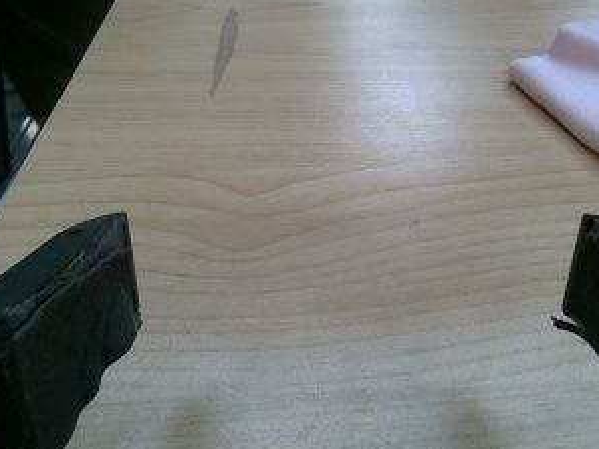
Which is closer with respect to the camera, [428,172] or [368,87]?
[428,172]

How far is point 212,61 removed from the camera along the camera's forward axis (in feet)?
0.728

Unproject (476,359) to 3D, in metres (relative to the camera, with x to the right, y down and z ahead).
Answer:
(0.049, 0.037, 0.119)

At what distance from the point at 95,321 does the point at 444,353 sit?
0.090 metres

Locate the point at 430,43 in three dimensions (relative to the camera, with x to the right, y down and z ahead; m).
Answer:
(0.070, -0.097, 0.232)

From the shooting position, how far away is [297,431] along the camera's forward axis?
108 millimetres

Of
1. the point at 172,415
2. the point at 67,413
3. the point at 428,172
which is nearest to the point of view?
the point at 67,413

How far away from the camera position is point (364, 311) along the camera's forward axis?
0.424 feet

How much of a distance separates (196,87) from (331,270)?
119mm

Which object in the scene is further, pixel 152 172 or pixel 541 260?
pixel 152 172

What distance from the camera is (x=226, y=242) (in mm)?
146

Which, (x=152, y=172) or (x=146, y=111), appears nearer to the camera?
(x=152, y=172)

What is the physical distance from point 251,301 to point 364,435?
4.9cm

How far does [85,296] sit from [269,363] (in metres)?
0.061

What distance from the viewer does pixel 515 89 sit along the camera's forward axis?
0.202 metres

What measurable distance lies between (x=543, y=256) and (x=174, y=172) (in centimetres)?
13.4

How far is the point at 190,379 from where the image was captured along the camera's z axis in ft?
0.383

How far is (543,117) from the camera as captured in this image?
0.188 m

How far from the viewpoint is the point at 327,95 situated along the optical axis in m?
0.201

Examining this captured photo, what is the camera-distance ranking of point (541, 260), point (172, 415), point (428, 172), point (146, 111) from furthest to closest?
point (146, 111), point (428, 172), point (541, 260), point (172, 415)

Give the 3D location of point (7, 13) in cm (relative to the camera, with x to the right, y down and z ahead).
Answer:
(-67.4, -48.8, 100.6)

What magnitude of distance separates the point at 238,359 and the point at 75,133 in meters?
0.126

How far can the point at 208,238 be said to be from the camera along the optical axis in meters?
0.148
